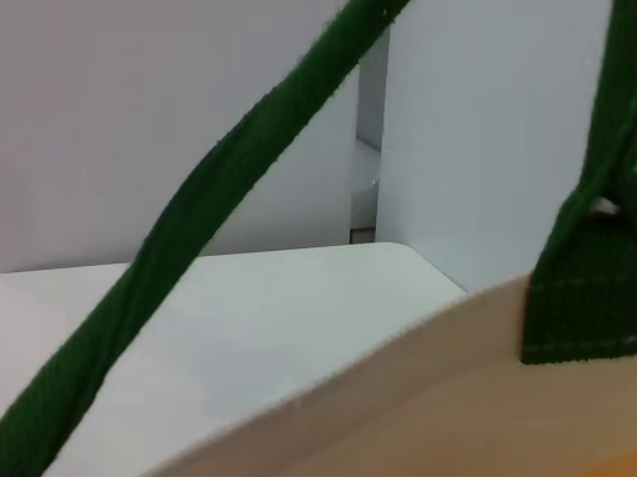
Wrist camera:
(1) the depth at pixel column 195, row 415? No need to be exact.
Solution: Approx. 50cm
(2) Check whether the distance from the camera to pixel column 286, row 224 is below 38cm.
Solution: No
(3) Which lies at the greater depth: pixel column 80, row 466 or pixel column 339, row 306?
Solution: Pixel column 339, row 306
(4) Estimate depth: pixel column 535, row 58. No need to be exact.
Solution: Approx. 60cm
